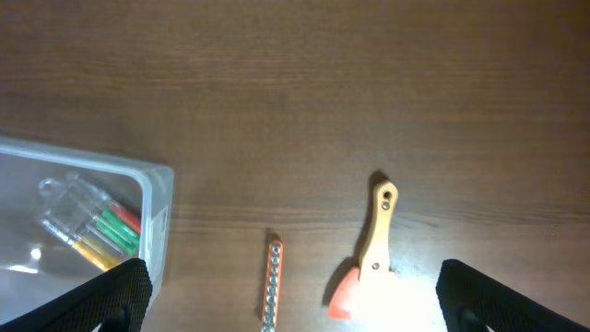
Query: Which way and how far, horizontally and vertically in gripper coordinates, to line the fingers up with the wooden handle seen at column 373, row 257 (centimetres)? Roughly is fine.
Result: 10 centimetres right, 18 centimetres down
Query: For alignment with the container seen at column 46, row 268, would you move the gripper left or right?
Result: left
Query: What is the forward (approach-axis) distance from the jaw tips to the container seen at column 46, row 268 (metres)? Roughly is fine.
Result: 0.20 metres
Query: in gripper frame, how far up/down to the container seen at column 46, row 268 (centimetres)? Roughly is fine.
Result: 19 centimetres down
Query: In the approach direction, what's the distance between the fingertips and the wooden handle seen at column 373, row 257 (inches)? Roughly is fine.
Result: 8 inches
